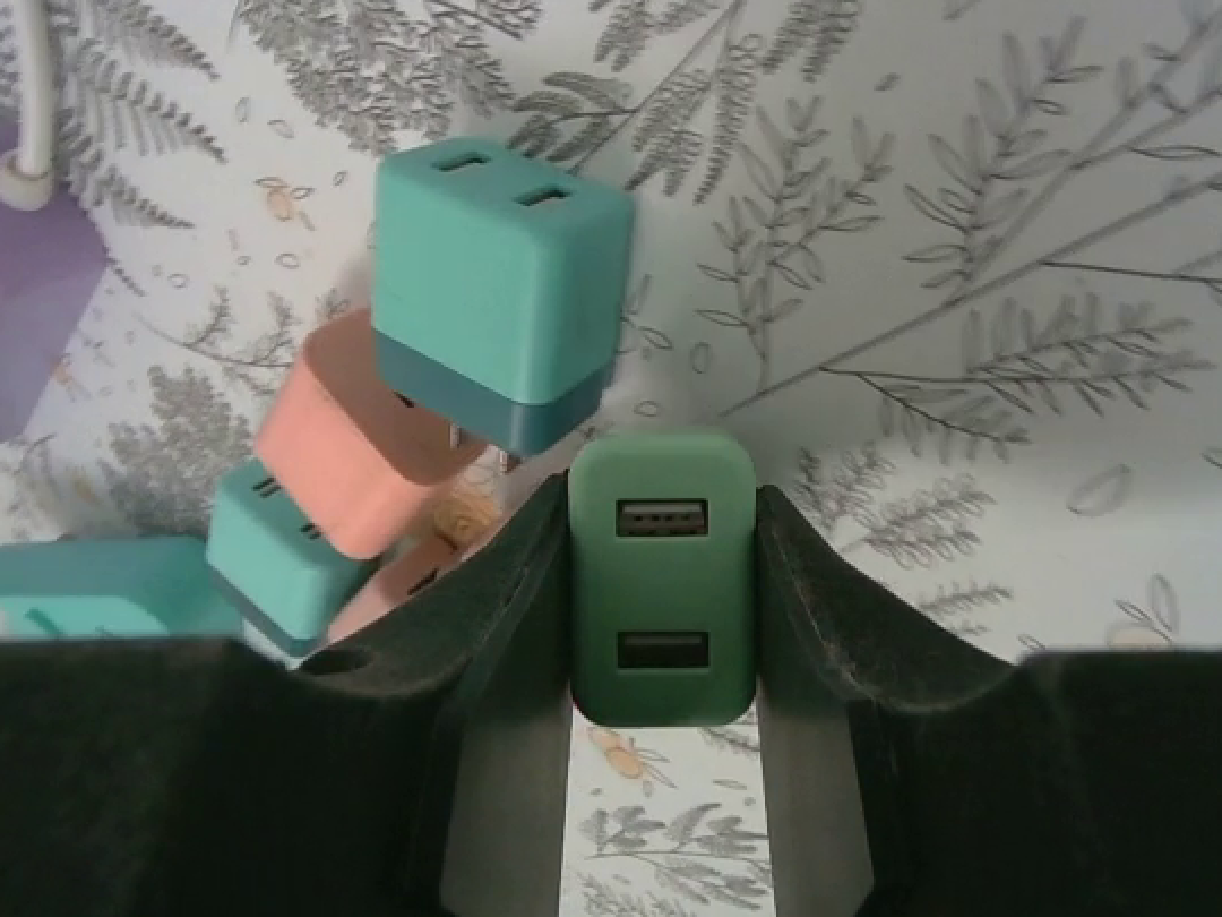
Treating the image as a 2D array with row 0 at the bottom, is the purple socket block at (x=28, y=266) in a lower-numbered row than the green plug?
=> no
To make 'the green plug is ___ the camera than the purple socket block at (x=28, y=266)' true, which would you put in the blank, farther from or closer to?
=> closer to
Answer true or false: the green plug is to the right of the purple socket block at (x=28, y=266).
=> true
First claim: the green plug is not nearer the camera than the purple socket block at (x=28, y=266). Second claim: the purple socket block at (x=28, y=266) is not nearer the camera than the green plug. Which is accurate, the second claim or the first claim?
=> the second claim
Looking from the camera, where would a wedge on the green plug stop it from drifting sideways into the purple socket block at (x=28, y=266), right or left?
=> left
